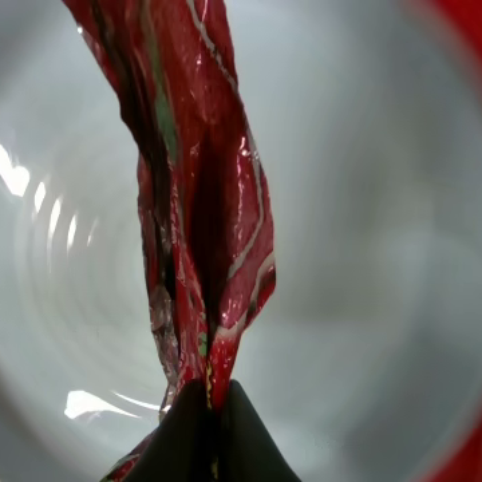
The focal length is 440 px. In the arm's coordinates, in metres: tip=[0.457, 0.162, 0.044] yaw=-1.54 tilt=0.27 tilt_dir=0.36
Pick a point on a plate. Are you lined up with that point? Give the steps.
Plate: pixel (6, 243)
Spot straight below the gripper: (224, 321)
Offset right in the image ≈ -0.072 m
Offset up in the image ≈ 0.025 m
Image right, in the arm's axes = (cos(yaw), sin(yaw)) = (cos(-1.54), sin(-1.54)) = (0.031, -1.000)
Image up, in the arm's axes = (-sin(yaw), cos(yaw)) = (1.000, 0.031)
Move = offset right · image right + offset up · image up = -0.072 · (0.031, -1.000) + 0.025 · (1.000, 0.031) = (0.023, 0.073) m
Target = tip + move = (0.457, 0.162) + (0.023, 0.073) = (0.480, 0.235) m
Length of the move = √(0.023² + 0.073²) = 0.077 m
Lined up (within 0.02 m)? 0.077 ≥ 0.02, so no
